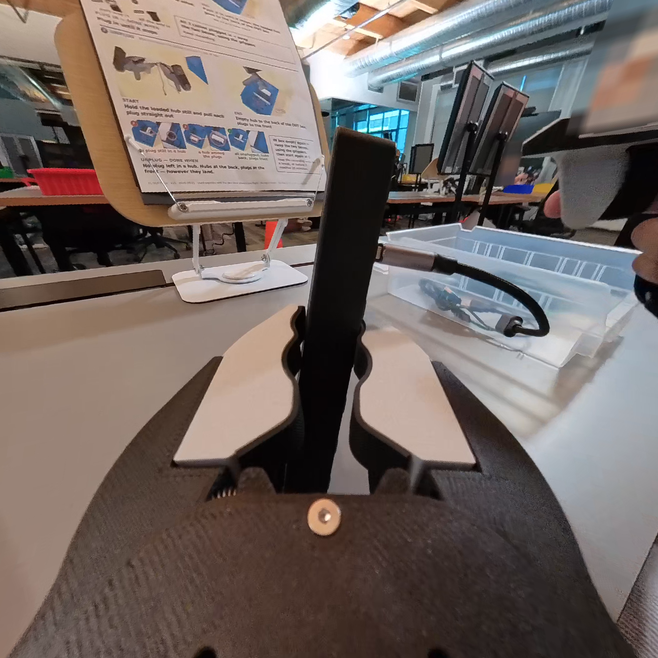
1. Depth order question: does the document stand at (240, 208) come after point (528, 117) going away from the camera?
no
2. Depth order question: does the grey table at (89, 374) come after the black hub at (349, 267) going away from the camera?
yes
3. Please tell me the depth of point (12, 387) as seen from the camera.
Approximately 26.1 cm.
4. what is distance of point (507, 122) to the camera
Around 121.4 cm.
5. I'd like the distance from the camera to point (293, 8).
Roughly 360.4 cm from the viewpoint.
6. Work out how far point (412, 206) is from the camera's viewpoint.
I'd estimate 253.3 cm.
